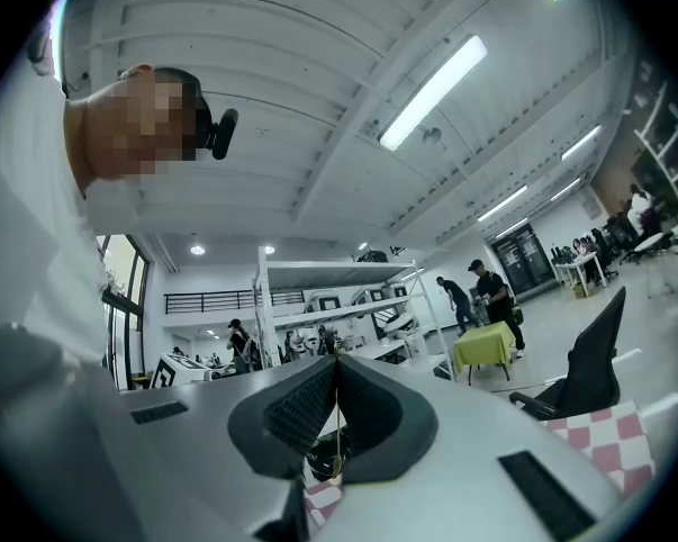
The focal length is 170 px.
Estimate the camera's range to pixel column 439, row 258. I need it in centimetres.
538.6 cm

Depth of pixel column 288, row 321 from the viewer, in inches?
43.7 in

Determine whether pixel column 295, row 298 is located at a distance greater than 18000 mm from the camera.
nope

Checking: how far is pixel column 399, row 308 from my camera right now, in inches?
98.4 in

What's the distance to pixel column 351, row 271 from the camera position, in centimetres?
177.8 cm

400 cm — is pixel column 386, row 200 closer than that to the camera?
yep

